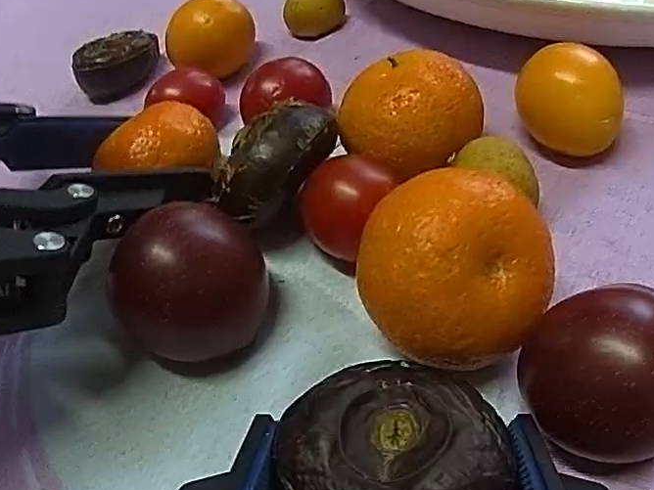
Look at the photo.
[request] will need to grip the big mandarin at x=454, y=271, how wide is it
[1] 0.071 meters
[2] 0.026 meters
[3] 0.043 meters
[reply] 3
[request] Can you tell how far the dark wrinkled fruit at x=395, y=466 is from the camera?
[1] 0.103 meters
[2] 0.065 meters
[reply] 1
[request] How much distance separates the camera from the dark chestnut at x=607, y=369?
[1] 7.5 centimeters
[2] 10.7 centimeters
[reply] 2
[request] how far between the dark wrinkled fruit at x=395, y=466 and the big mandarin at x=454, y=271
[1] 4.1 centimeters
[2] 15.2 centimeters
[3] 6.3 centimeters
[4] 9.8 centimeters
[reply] 1
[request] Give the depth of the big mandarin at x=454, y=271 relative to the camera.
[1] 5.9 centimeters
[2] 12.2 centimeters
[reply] 2
